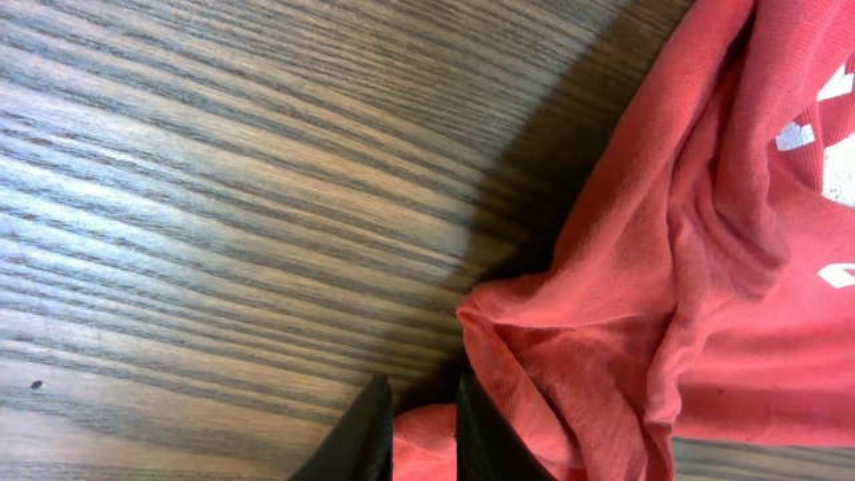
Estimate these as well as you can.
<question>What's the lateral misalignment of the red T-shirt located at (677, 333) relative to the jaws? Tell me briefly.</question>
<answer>Just about 0.087 metres to the right.</answer>
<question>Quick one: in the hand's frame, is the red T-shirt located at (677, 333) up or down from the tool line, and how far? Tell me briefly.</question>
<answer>It's 0.021 metres down in the gripper's frame.</answer>
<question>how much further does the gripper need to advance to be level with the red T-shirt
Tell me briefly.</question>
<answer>About 0.048 metres, forward only.</answer>
